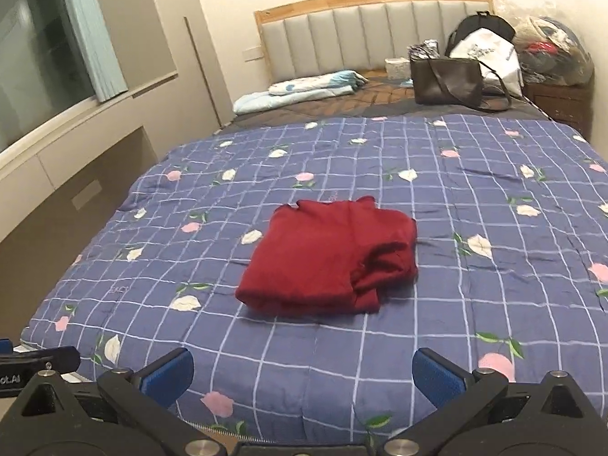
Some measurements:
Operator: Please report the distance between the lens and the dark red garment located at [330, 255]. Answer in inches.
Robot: 20.2 in
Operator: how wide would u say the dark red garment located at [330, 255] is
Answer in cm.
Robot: 25.5 cm
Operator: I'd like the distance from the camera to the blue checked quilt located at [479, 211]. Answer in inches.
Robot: 23.2 in
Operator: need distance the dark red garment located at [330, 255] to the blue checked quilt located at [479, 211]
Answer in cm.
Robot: 32.5 cm
